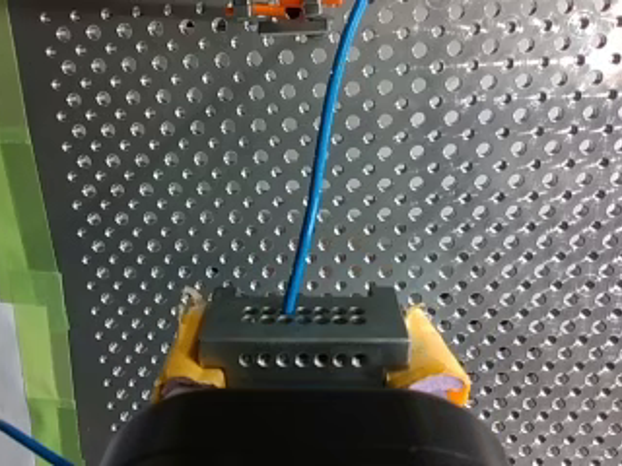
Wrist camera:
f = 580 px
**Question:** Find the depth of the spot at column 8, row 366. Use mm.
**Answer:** ~447 mm

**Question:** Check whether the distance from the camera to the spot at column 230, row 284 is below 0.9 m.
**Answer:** yes

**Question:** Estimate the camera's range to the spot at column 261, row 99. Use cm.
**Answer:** ~36.9 cm

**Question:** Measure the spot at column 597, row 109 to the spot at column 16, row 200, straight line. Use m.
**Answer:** ~0.381 m

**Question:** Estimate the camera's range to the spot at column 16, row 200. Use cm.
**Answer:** ~40.4 cm

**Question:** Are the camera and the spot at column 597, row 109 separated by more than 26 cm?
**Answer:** yes

